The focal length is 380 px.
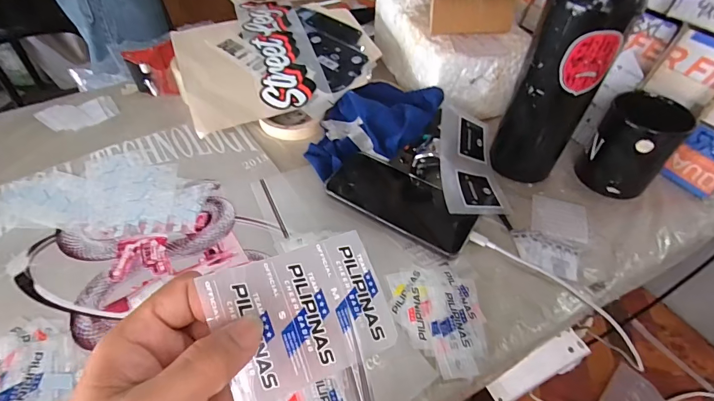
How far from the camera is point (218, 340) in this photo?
0.547 ft

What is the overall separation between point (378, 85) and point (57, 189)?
1.379 ft

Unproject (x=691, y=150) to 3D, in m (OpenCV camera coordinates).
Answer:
(0.399, -0.060, 0.454)

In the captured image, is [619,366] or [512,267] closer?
[512,267]

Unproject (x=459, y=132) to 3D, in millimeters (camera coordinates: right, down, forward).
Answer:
(126, -84, 472)

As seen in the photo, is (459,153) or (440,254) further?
(459,153)

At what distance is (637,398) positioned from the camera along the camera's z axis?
3.409 feet

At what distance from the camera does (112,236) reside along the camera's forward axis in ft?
1.36

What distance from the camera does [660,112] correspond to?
41.3cm

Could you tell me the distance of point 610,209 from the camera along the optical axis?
453mm

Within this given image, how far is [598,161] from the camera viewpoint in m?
0.47

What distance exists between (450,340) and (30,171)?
1.728 feet

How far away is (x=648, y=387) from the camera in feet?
3.49

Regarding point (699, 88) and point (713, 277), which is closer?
point (699, 88)

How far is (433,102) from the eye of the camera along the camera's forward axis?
0.47m

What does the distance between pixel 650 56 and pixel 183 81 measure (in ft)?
1.95

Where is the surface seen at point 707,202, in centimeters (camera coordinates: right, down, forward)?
(42.4, 0.3, 46.1)

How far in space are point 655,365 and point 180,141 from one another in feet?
4.55

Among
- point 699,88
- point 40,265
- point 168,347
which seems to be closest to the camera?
point 168,347

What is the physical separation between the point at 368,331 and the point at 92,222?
1.233 feet

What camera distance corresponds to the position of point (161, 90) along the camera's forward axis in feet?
1.87

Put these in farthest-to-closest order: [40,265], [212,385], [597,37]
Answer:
[40,265] → [597,37] → [212,385]

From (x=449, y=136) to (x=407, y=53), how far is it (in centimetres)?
15.7
